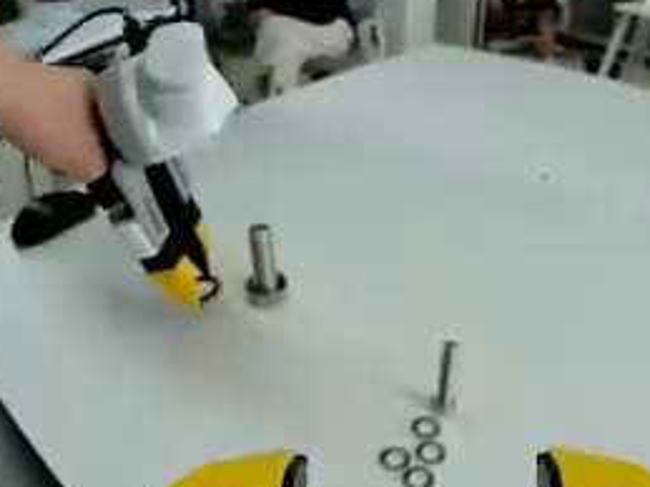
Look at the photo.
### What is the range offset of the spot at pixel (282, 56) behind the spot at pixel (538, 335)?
82.4 inches

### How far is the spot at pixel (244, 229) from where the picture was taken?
21.2 inches

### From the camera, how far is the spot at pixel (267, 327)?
16.3 inches

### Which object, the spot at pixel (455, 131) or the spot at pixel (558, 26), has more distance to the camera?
the spot at pixel (558, 26)

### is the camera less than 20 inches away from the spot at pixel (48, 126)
yes

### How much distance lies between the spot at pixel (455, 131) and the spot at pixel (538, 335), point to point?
16.7 inches

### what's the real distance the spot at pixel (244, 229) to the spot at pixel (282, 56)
84.2 inches

